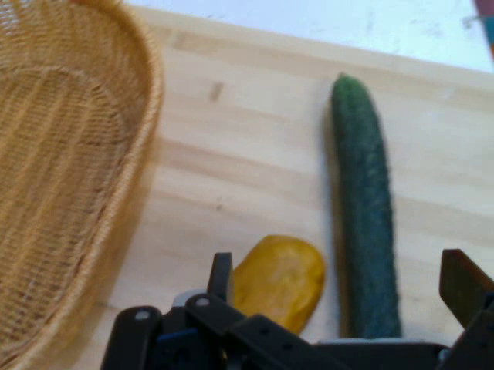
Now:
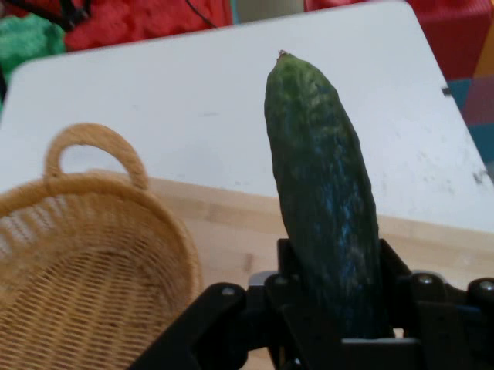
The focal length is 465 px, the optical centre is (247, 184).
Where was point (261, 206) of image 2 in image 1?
[233, 35]
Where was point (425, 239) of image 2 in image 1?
[407, 74]
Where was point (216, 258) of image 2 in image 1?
[181, 85]
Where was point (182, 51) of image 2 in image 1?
out of view
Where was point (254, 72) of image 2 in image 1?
out of view
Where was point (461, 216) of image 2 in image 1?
[446, 57]
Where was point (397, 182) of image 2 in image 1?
[383, 22]
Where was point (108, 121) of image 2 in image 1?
out of view
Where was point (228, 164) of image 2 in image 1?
out of view
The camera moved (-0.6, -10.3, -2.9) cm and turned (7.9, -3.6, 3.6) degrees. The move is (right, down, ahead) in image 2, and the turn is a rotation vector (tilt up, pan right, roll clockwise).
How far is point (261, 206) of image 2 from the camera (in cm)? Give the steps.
Same point in image 1: (233, 35)
Lens distortion: small
With the camera's turn undone = (233, 35) rotated by (-7.9, 3.6, -3.6) degrees = (255, 103)
Disparity in y = 103 - 206 = -103 px
Pixels from centre = 103 - 184 = -81 px
Depth = (focal length × move down - pixels from centre × move ahead) / disparity = (465 × (-10.3) - (-81) × (-2.9)) / (-103) = (-4789.5 - 234.9) / (-103) = -5024.4 / (-103) = 48.8 cm
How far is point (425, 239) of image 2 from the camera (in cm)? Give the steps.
Same point in image 1: (407, 74)
Lens distortion: small
With the camera's turn undone = (407, 74) rotated by (-7.9, 3.6, -3.6) degrees = (431, 128)
Disparity in y = 128 - 239 = -111 px
Pixels from centre = 128 - 184 = -56 px
Depth = (focal length × move down - pixels from centre × move ahead) / disparity = (465 × (-10.3) - (-56) × (-2.9)) / (-111) = (-4789.5 - 162.4) / (-111) = -4951.9 / (-111) = 44.6 cm
